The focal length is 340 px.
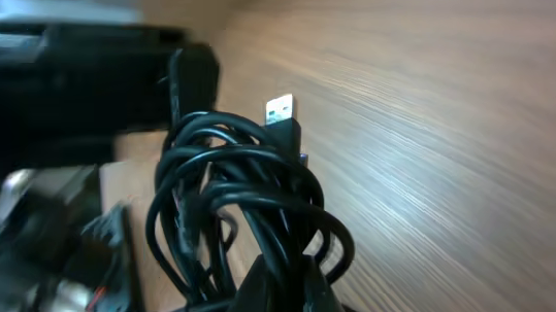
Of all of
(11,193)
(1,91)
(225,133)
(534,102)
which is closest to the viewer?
(225,133)

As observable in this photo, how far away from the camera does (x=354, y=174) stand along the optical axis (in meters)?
0.33

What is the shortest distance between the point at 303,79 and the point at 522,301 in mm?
366

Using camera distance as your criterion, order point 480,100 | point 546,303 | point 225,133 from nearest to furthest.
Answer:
point 225,133
point 546,303
point 480,100

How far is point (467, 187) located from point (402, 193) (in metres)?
0.05

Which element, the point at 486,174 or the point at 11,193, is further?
the point at 11,193

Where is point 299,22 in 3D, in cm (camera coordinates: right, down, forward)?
(4.0, -24.6, 60.7)

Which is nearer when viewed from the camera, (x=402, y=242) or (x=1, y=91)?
(x=1, y=91)

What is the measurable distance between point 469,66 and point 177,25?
0.74m

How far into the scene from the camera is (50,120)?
152mm

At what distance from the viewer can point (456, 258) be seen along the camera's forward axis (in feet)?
0.76

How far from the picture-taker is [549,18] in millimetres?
295

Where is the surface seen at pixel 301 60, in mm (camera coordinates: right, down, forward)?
(37, -150, 518)

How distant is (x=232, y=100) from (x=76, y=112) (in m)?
0.44

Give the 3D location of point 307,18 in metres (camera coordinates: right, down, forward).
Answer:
(0.054, -0.249, 0.595)

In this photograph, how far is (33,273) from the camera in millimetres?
369

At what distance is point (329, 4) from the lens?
57.4cm

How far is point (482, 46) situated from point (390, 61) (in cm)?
9.9

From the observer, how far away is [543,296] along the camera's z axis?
19.2 cm

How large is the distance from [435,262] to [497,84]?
0.17 meters

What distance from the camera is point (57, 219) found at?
1.281 ft

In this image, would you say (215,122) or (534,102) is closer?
(215,122)

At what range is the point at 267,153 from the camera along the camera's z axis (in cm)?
9.8
